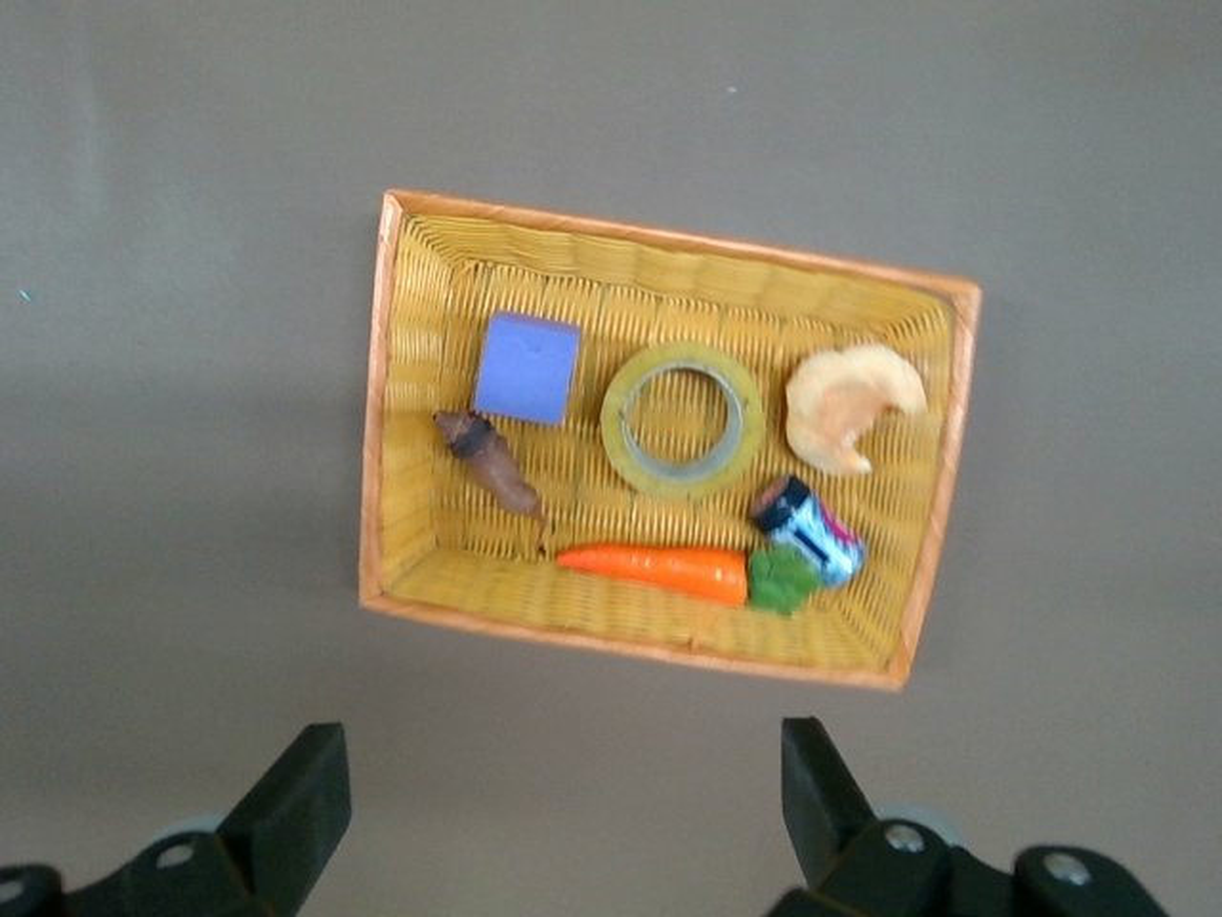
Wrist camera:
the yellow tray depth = 55.1 centimetres
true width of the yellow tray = 39.6 centimetres
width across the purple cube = 5.8 centimetres
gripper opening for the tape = 11.2 centimetres
